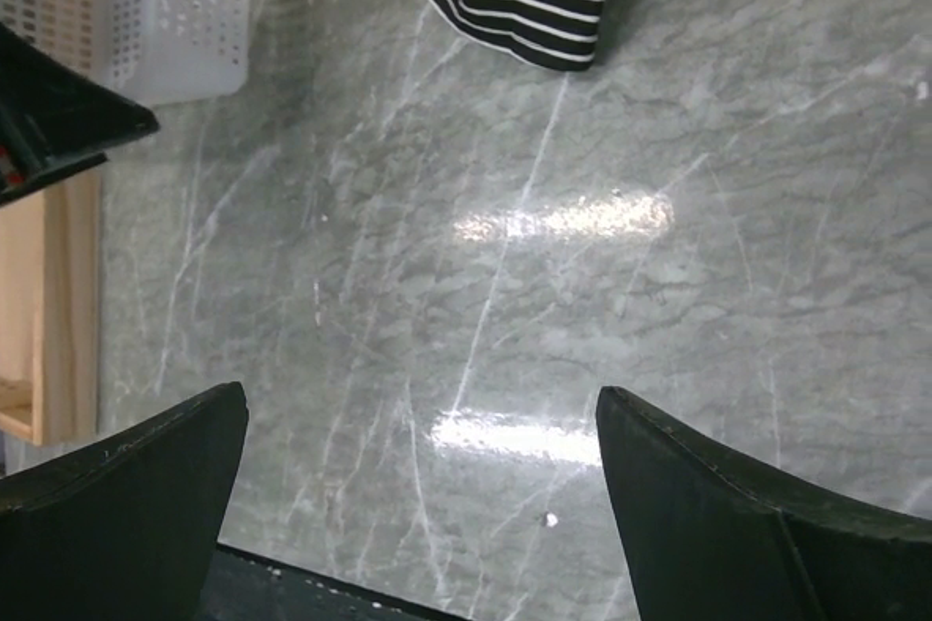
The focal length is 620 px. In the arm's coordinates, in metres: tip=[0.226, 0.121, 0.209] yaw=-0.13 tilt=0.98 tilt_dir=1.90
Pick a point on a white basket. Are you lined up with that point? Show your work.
White basket: pixel (149, 21)
Where the gripper would land, going straight down: (651, 345)
Gap right in the picture: about -0.255 m
Gap up in the picture: about 0.185 m
Picture right, in the arm's axes = (cos(yaw), sin(yaw)) = (cos(-0.13), sin(-0.13)) = (0.992, -0.130)
Picture up, in the arm's axes = (-sin(yaw), cos(yaw)) = (0.130, 0.992)
Move = gap right * picture right + gap up * picture up = -0.255 * (0.992, -0.130) + 0.185 * (0.130, 0.992) = (-0.229, 0.217) m
New position = tip + move = (0.226, 0.121) + (-0.229, 0.217) = (-0.003, 0.338) m
Length of the move = sqrt((-0.229)^2 + 0.217^2) = 0.315 m
Lined up (within 0.02 m)? 0.315 >= 0.02, so no
